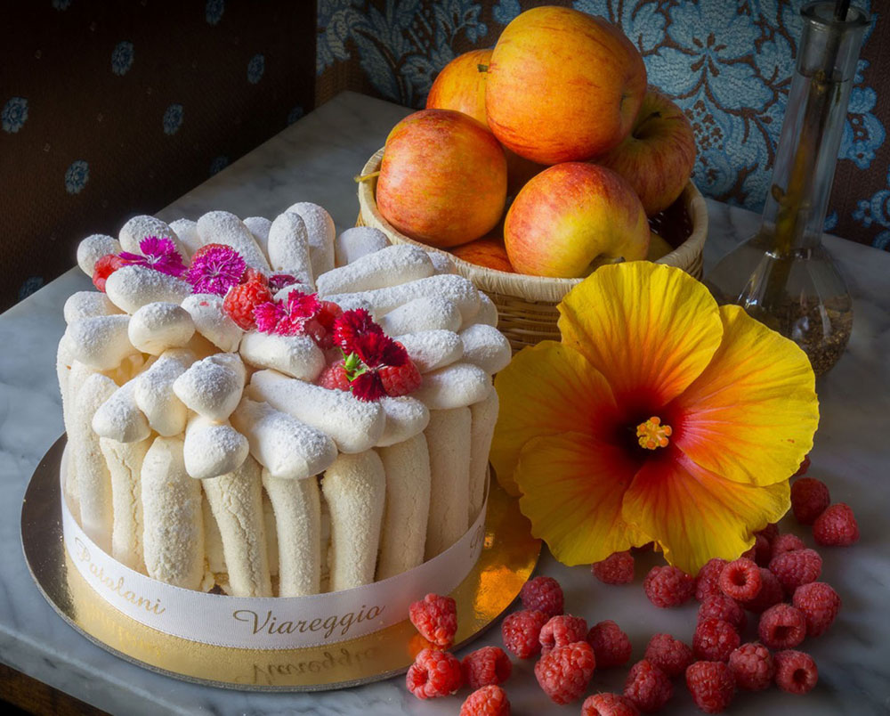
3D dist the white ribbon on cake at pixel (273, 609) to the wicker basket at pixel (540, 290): 8.5 inches
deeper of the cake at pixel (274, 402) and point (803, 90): point (803, 90)
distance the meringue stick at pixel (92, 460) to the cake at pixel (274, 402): 3.4 inches
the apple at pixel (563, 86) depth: 33.7 inches
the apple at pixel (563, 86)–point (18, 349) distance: 12.7 inches
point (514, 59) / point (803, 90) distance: 5.7 inches
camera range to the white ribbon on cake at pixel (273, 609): 28.5 inches
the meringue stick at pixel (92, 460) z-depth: 28.5 inches
